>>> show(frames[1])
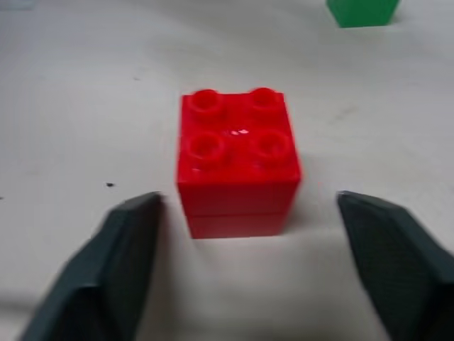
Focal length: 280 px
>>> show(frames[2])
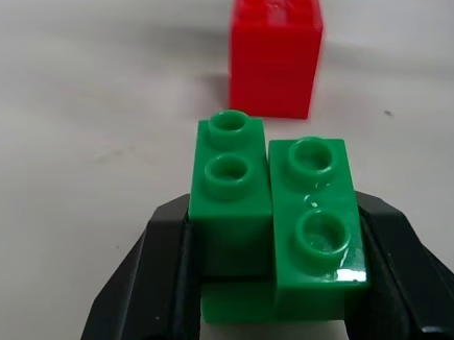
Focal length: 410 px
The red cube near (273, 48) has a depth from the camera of 6 inches.
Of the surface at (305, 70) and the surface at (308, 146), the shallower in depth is the surface at (308, 146).
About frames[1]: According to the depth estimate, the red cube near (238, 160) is 3 inches from the camera.
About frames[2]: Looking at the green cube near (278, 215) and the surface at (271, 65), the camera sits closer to the green cube near (278, 215).
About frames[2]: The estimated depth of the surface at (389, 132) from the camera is 6 inches.
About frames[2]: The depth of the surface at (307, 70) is 6 inches.
